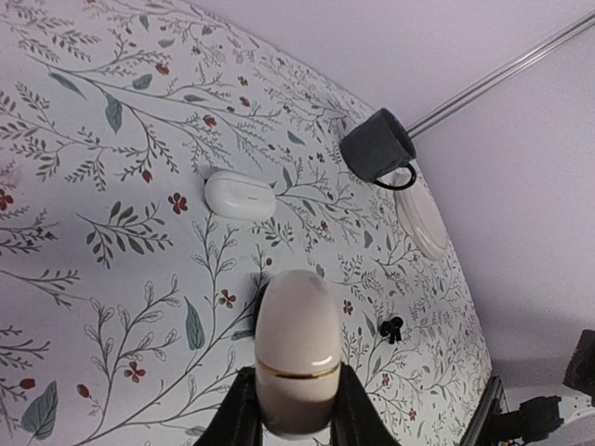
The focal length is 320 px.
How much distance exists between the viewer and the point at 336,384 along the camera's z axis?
7.1 cm

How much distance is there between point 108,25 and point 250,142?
0.658 feet

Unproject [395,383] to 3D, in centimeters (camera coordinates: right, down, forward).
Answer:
(11.5, 18.8, 31.8)

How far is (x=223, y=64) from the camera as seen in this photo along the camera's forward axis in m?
0.353

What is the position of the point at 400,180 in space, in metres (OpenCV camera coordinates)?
(0.202, -0.073, 0.583)

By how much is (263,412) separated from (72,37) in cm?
31.5

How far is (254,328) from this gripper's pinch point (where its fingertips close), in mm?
139

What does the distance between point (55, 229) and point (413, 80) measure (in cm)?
75.3

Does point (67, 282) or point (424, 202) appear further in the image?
point (424, 202)

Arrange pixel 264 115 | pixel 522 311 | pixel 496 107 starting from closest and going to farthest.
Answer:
pixel 264 115 → pixel 522 311 → pixel 496 107

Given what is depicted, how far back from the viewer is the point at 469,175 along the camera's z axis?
76.5 centimetres

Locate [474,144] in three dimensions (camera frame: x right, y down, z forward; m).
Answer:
(0.491, -0.203, 0.756)

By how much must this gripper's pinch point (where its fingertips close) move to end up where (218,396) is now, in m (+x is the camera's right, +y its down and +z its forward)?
(-0.050, 0.062, 0.084)

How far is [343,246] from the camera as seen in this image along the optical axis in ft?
1.189

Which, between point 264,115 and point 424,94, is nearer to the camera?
point 264,115

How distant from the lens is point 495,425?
0.458m

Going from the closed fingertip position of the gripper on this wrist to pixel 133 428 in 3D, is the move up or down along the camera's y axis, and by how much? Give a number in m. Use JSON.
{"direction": "down", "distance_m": 0.064}

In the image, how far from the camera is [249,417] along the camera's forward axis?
6.5 centimetres

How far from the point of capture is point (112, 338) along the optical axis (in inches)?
5.93

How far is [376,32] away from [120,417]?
651 millimetres

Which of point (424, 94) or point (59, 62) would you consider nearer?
point (59, 62)

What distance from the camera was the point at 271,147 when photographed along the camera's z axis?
34.4cm

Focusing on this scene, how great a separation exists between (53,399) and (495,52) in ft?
3.139

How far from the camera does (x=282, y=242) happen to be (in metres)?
0.291

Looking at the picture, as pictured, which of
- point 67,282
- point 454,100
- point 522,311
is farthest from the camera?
point 454,100

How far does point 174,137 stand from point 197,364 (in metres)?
0.181

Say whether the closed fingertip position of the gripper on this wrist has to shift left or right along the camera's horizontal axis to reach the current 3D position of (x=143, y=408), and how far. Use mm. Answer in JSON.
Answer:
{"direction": "left", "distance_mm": 86}
